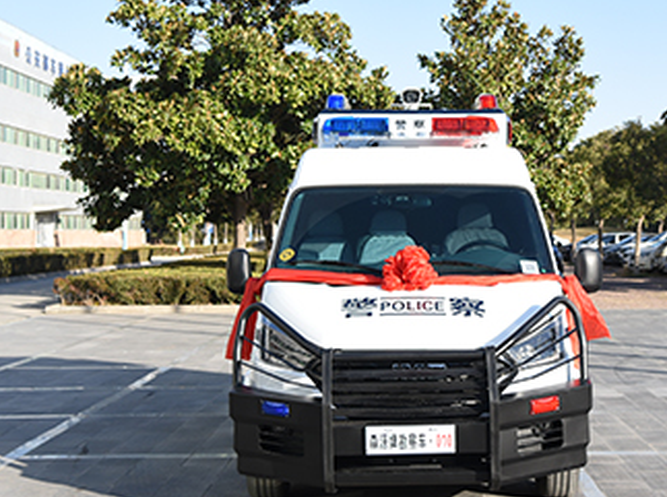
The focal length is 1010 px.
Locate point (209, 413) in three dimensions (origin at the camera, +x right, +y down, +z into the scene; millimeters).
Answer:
(-1186, 1587, 10002)

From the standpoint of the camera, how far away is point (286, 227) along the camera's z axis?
652cm

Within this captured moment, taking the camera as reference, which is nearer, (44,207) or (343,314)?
(343,314)

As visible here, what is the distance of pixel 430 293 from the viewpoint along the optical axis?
18.2 ft

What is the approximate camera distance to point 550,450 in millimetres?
5452

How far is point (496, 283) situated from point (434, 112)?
1.97 m

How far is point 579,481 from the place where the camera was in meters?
6.66

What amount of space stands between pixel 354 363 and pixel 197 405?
17.9 feet

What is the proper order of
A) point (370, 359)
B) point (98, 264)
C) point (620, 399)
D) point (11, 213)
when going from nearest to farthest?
point (370, 359)
point (620, 399)
point (98, 264)
point (11, 213)

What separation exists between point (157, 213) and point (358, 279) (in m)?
18.9

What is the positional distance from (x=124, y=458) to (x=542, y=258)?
12.5 feet

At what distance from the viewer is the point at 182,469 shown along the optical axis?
25.2 ft

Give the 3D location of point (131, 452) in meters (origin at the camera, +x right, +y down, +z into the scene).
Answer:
(-1.60, 1.62, 8.32)

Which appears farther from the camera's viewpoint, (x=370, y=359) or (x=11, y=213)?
(x=11, y=213)

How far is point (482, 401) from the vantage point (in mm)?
5261

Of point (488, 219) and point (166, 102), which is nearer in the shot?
point (488, 219)

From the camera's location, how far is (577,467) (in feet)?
18.4

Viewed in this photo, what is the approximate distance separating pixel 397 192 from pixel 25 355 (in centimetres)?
994

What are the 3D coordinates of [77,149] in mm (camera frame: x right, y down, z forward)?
(-6239, -2443, 25084)

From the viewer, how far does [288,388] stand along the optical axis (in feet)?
17.9

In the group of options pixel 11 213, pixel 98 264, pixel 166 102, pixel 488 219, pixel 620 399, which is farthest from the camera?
pixel 11 213

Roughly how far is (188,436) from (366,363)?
3971 millimetres

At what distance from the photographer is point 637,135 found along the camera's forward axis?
108 feet
